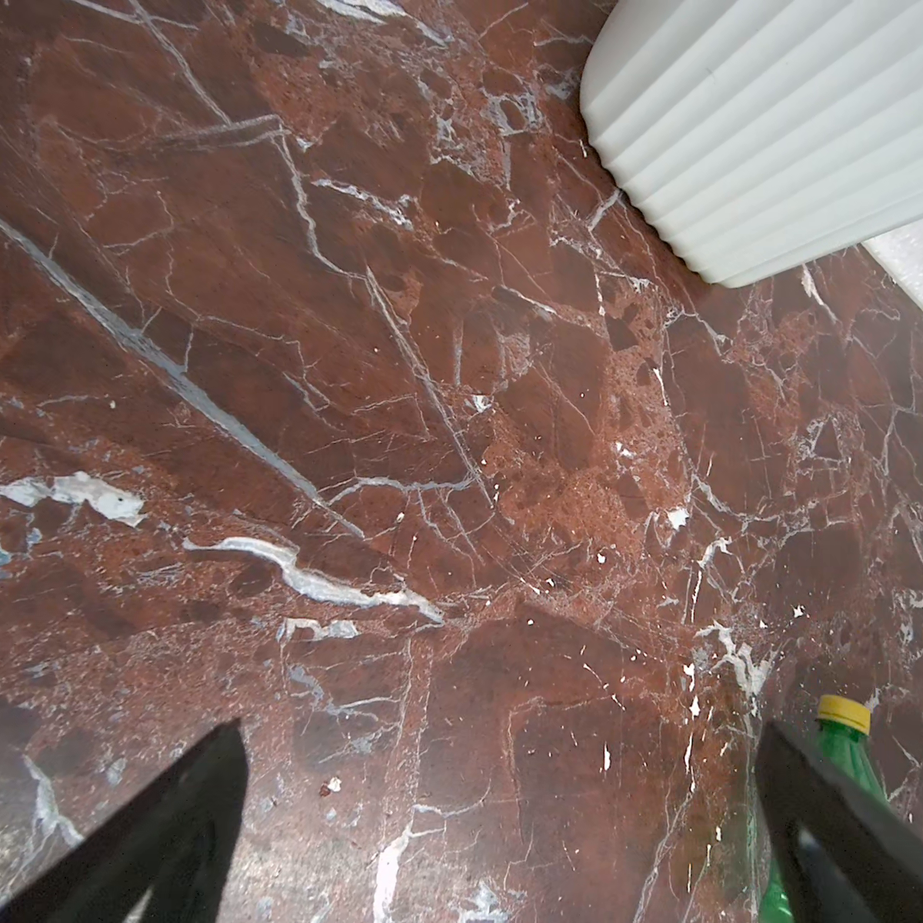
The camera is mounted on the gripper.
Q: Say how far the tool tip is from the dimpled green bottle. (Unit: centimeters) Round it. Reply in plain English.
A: Something like 37 cm.
